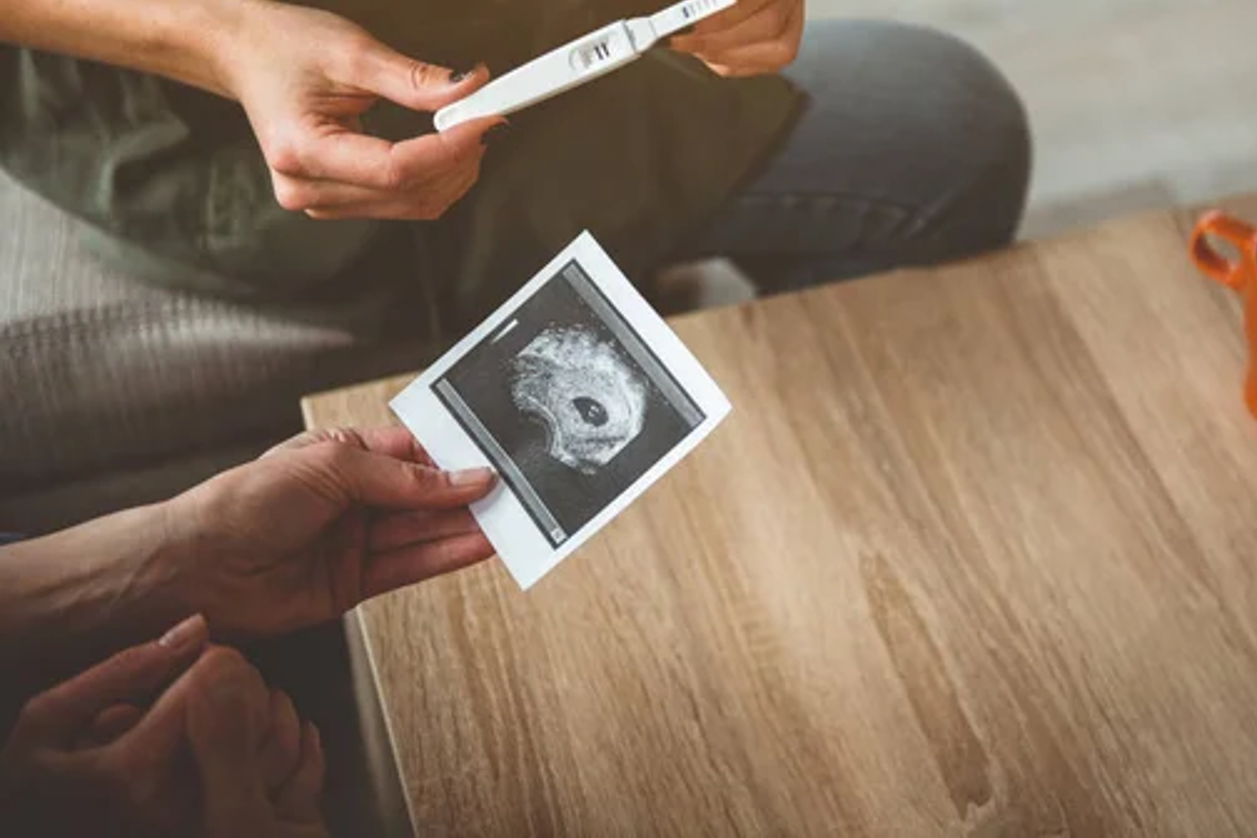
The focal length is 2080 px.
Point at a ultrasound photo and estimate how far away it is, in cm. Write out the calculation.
Position in the image: (562, 407)
Edge pixels: (477, 520), (644, 300)
Span in pixels = √((644 - 477)² + (520 - 300)²) = 276 px
True span ≈ 11.5 cm
Distance = focal length × true span / span in pixels = 2080 × 11.5 / 276 = 86.7 cm
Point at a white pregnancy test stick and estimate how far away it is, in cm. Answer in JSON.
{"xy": [584, 58], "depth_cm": 83.6}
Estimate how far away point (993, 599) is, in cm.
86.5
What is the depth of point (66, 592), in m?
0.828
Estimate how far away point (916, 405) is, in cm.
91.6
